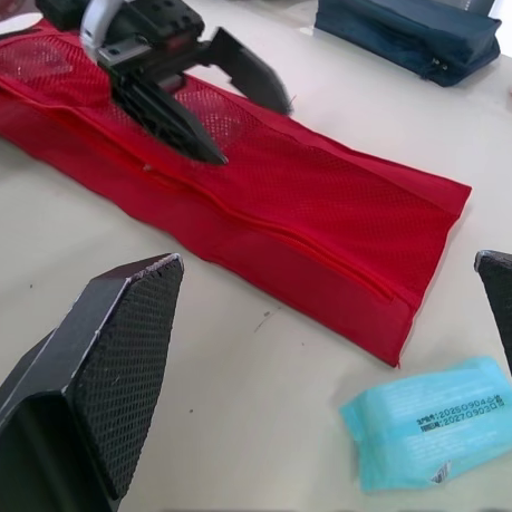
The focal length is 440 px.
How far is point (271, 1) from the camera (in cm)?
62.5
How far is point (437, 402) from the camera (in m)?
0.206
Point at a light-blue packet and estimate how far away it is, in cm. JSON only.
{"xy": [422, 428], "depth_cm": 19.6}
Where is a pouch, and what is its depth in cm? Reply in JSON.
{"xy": [444, 42], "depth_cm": 49.1}
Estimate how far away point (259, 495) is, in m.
0.185
